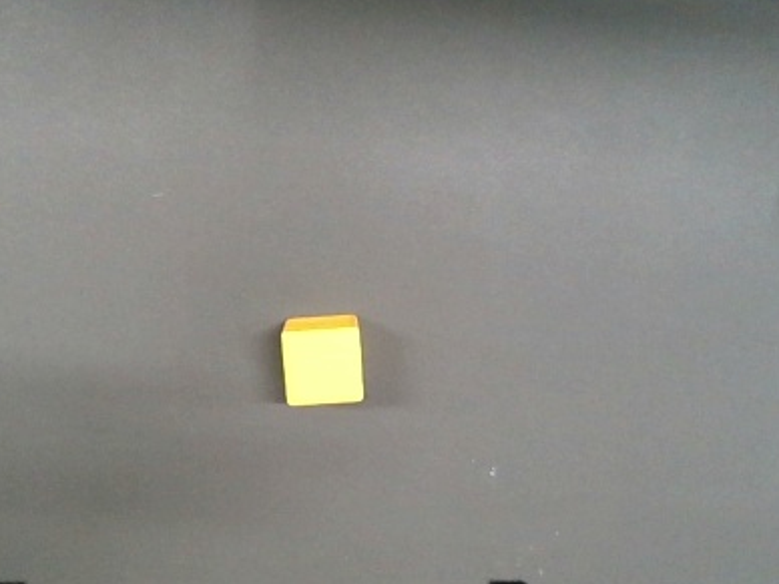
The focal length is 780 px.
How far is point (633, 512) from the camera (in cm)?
56.4
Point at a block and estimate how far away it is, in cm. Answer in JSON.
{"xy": [322, 362], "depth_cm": 49.6}
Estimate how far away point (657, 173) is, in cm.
52.0
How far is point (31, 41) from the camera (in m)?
0.519
